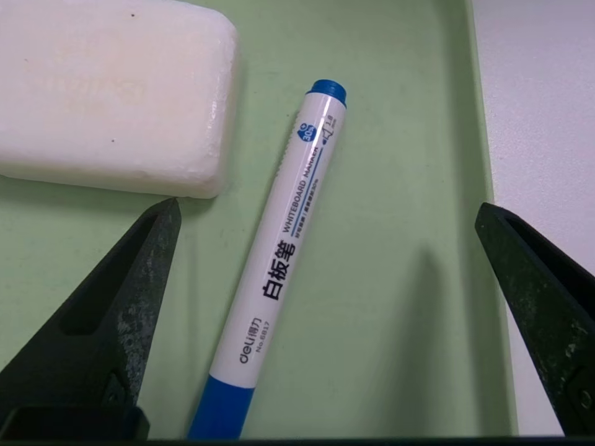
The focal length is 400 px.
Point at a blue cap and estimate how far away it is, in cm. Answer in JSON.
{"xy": [326, 87], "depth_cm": 13.7}
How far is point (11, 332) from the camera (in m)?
0.129
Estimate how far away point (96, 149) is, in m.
0.114
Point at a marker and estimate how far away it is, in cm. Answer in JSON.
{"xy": [249, 329], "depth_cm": 12.1}
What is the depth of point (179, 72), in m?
0.120
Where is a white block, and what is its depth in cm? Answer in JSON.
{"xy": [84, 101], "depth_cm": 11.6}
